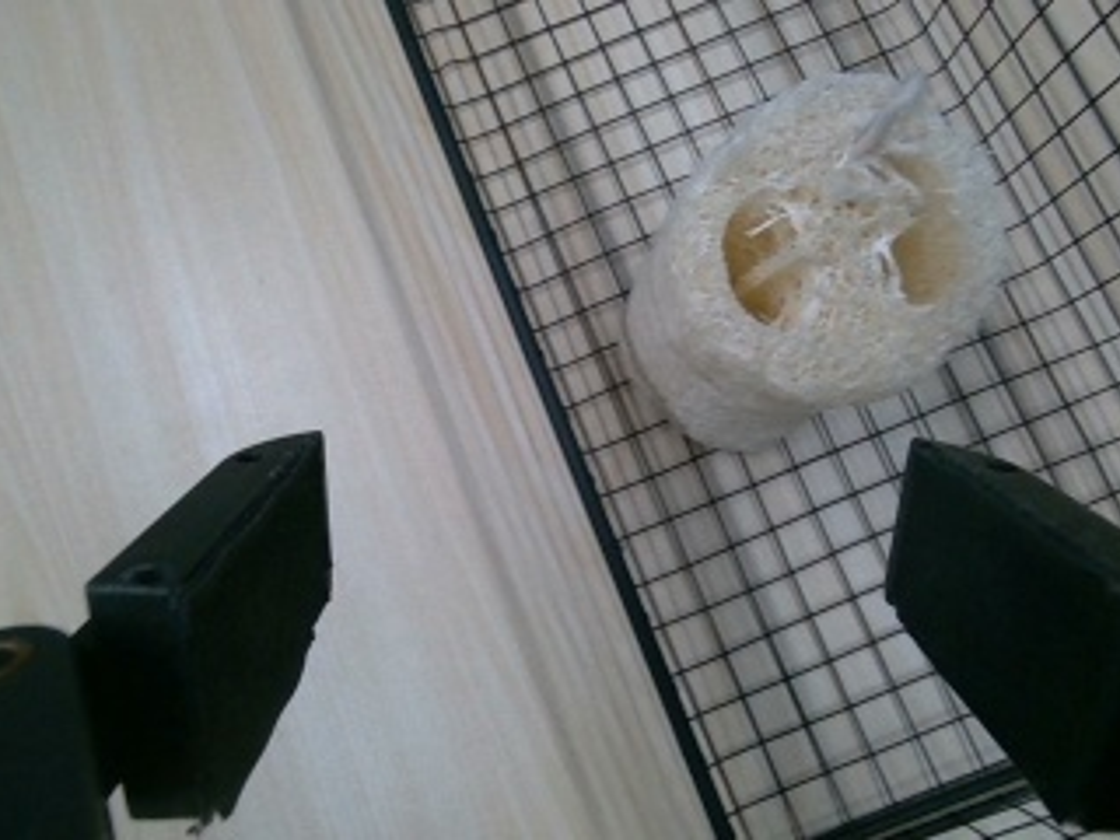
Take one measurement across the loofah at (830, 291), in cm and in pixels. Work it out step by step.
Real size ~ 5.8 cm
Endpoints: (733, 134), (894, 393)
Apparent size = sqrt((894 - 733)**2 + (393 - 134)**2) = 305 px
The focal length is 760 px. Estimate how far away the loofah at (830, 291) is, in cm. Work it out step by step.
Depth = focal length * real size / apparent size = 760 * 5.8 / 305 = 14.5 cm
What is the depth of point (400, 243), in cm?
23.6
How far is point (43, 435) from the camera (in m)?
0.236
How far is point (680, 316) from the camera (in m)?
0.150
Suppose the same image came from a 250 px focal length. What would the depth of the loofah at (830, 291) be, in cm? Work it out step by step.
Depth = focal length * real size / apparent size = 250 * 5.8 / 305 = 4.8 cm
